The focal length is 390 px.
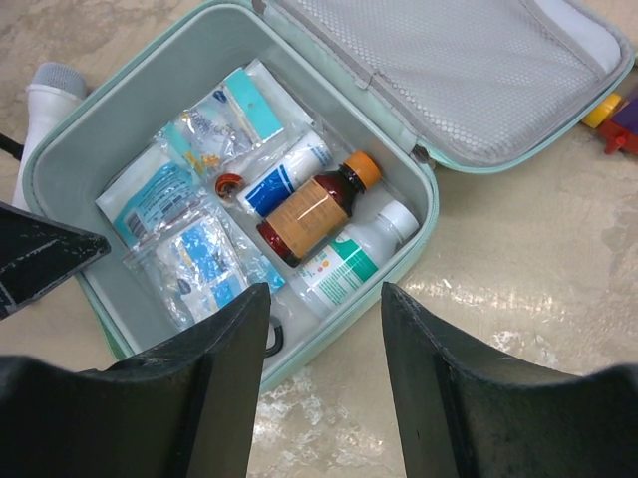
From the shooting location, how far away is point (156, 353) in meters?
0.083

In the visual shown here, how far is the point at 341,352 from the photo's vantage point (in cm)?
31.2

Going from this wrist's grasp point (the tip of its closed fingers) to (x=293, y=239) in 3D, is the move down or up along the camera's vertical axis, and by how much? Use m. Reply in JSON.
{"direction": "up", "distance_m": 0.022}

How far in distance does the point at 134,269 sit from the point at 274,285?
0.379 ft

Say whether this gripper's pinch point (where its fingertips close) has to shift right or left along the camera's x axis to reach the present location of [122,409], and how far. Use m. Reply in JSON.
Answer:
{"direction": "left", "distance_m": 0.024}

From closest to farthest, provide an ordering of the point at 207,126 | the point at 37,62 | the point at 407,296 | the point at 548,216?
the point at 407,296
the point at 548,216
the point at 207,126
the point at 37,62

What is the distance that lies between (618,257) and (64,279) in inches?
15.34

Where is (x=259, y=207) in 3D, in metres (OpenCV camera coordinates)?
(-0.053, -0.030, 0.312)

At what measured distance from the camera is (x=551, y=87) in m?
0.275

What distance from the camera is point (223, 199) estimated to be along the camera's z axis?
32.3 centimetres

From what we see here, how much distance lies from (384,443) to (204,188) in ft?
0.810

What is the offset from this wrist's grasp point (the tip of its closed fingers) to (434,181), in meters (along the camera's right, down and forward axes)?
(0.065, -0.055, 0.082)

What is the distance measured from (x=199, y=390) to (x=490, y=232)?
11.34 inches

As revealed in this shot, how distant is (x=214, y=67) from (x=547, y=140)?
26.4cm

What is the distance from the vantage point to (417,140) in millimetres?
239

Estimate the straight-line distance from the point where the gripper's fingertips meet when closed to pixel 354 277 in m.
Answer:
0.123

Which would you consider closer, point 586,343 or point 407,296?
point 407,296

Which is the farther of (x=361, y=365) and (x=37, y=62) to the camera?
(x=37, y=62)

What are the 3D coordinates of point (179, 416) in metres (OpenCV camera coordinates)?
(-0.023, 0.027, 0.061)

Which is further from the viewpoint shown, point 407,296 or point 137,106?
point 137,106

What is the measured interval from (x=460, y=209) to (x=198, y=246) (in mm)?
212

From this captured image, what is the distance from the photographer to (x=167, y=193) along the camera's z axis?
0.333 metres

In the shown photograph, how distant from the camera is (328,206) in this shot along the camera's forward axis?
28.7cm

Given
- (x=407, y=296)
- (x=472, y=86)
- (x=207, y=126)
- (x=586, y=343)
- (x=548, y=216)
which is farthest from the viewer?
(x=207, y=126)

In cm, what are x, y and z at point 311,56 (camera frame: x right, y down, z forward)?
(-1.1, -13.5, 27.9)

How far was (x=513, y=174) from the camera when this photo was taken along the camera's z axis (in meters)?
0.317

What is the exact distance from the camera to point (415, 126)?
0.809 ft
